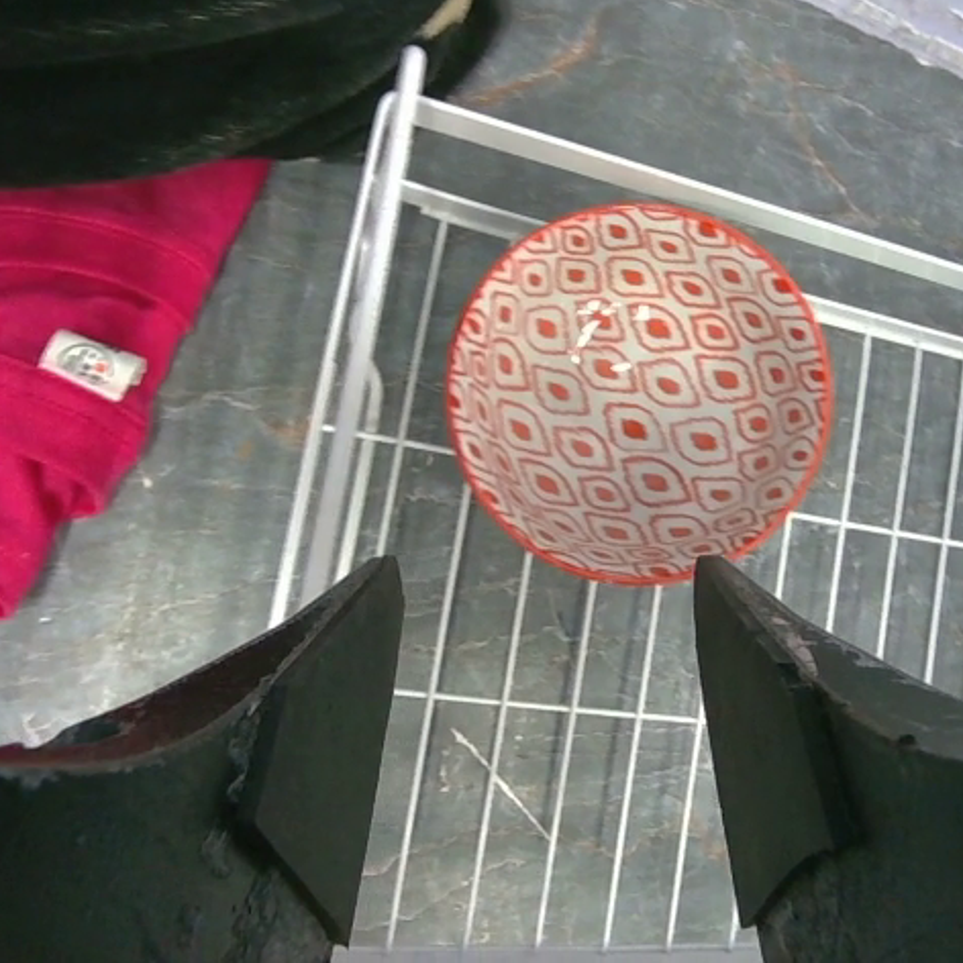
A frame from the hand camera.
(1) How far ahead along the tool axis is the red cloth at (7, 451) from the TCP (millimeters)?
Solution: That'd be 89 mm.
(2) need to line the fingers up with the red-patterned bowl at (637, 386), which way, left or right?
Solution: right
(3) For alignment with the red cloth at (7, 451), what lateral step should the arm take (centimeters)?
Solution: Best guess: 17.5 cm left.
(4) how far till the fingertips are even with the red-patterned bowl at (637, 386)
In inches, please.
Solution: 4.4 in from the fingertips.
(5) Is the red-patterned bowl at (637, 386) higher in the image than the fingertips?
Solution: Yes.
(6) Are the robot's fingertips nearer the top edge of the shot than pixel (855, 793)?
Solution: Yes.
